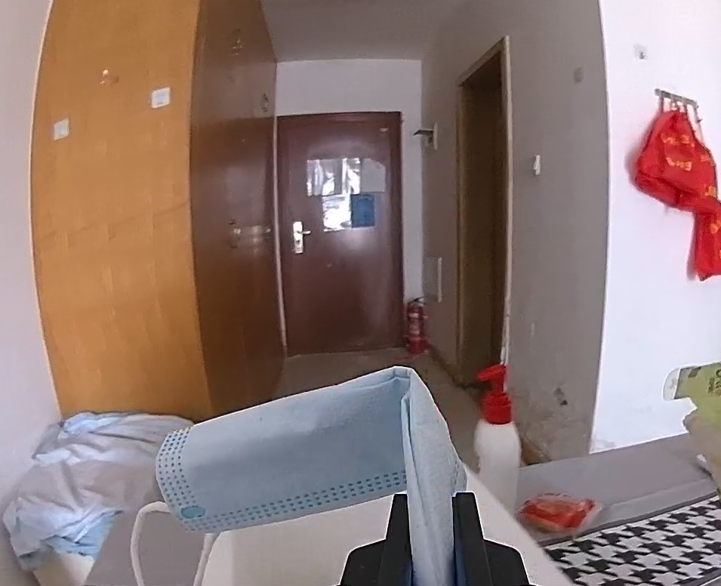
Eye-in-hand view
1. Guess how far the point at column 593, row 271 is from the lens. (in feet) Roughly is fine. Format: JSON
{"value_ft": 5}
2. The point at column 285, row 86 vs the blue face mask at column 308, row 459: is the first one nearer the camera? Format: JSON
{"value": false}
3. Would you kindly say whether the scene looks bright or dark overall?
Fairly bright overall.
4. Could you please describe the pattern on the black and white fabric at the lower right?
It has a black and white houndstooth pattern.
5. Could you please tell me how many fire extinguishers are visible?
There is one fire extinguisher.
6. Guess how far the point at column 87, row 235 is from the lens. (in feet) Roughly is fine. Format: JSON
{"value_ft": 4}
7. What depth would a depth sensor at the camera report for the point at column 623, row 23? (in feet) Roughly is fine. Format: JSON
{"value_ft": 4}
